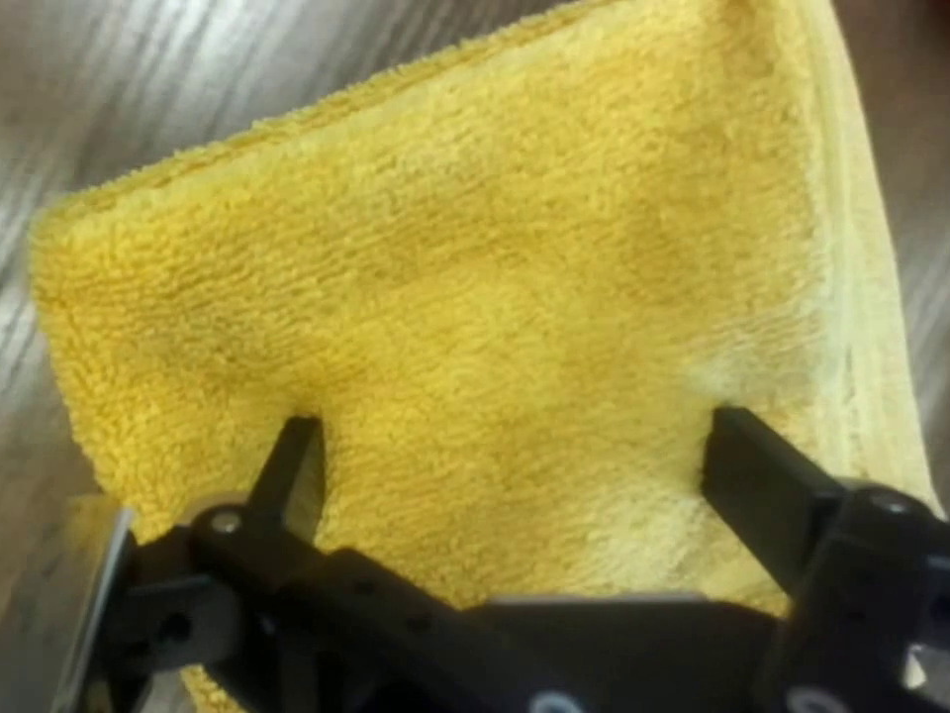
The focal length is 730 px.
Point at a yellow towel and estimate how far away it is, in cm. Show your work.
Pixel: (449, 328)
Edge pixels: (76, 441), (895, 259)
Apparent size = √((895 - 76)² + (441 - 259)²) = 839 px
Actual size ≈ 18.0 cm
Distance from the camera = focal length · actual size / apparent size = 730 · 18.0 / 839 = 15.7 cm
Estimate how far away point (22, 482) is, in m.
0.158
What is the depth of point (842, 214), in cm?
15.1
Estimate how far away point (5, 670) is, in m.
0.081
